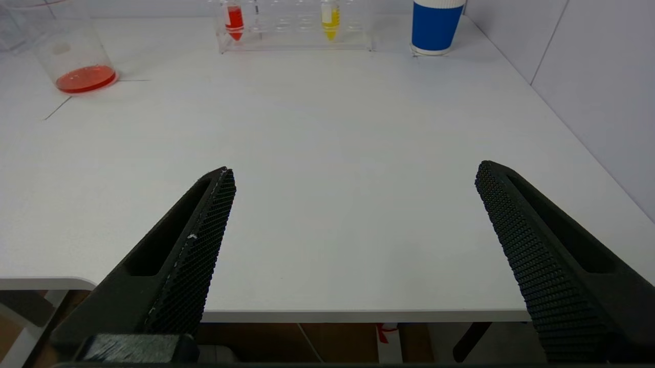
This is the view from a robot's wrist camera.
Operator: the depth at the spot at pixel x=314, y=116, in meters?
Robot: 0.381 meters
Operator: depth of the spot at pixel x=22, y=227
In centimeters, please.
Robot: 27.1 centimeters
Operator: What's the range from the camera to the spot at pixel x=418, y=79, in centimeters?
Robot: 44.1 centimeters
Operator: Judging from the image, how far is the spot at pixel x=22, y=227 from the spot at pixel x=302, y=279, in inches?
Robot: 9.3 inches
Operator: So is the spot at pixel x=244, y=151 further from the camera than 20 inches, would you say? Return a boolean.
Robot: False
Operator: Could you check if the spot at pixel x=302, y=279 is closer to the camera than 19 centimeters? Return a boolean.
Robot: False
